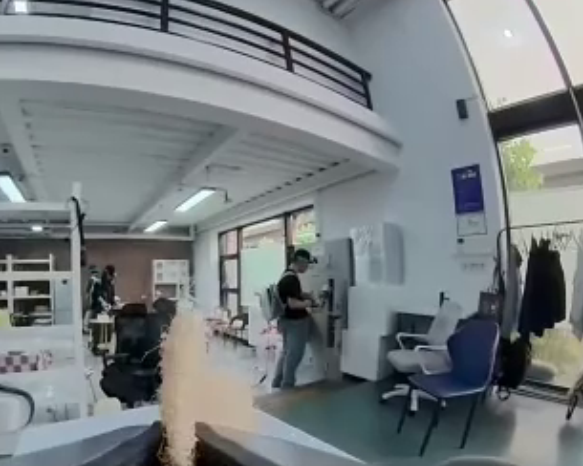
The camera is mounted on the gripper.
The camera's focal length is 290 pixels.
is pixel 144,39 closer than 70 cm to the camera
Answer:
nope
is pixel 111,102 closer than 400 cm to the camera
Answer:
yep
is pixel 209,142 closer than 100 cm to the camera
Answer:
nope
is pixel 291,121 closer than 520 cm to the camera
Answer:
yep
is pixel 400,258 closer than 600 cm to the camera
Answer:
yep
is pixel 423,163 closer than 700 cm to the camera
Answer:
yep
